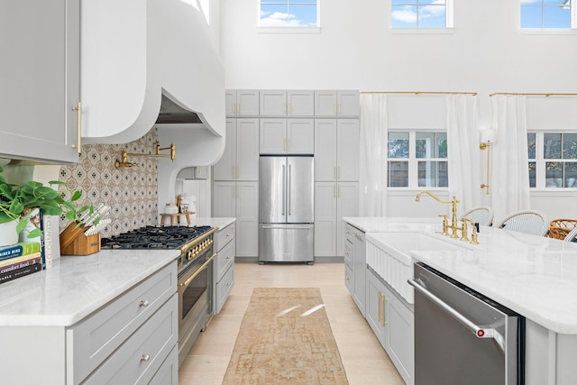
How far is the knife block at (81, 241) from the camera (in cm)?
162.9
